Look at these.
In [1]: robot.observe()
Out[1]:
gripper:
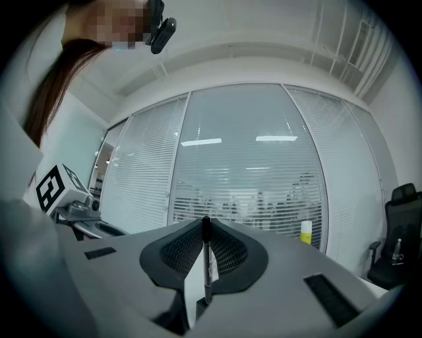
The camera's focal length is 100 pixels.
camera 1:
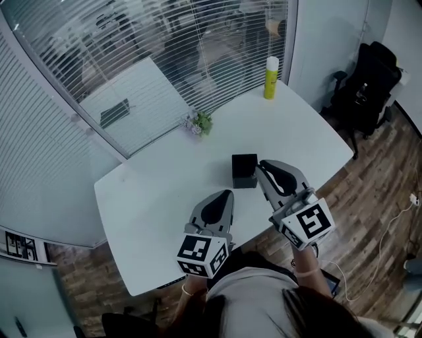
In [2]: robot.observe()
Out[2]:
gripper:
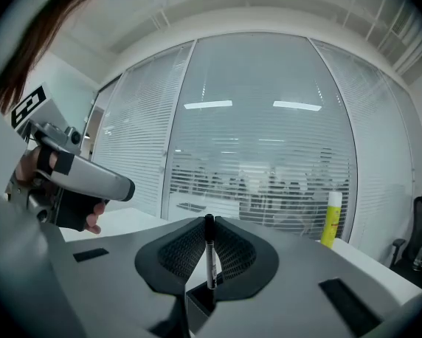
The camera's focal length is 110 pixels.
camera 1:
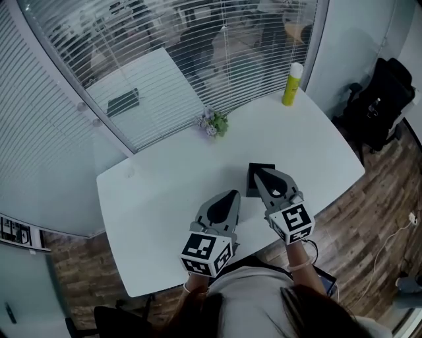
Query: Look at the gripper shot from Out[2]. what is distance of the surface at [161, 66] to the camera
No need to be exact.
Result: I'd say 30 inches.
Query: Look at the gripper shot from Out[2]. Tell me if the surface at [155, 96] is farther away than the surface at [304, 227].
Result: yes
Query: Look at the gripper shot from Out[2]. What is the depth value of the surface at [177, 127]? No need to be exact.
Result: About 24 inches from the camera.
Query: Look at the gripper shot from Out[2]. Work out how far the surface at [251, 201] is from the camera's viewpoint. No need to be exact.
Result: Approximately 19 inches.
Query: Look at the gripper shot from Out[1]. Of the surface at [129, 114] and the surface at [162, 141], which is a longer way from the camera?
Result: the surface at [129, 114]
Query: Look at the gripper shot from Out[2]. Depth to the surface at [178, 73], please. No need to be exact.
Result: Close to 27 inches.
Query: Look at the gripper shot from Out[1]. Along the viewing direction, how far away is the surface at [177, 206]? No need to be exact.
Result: Roughly 24 inches from the viewpoint.
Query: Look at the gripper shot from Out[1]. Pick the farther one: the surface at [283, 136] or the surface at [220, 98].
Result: The surface at [220, 98] is further.
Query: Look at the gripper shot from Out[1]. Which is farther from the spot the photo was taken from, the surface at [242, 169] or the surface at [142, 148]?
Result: The surface at [142, 148] is farther.
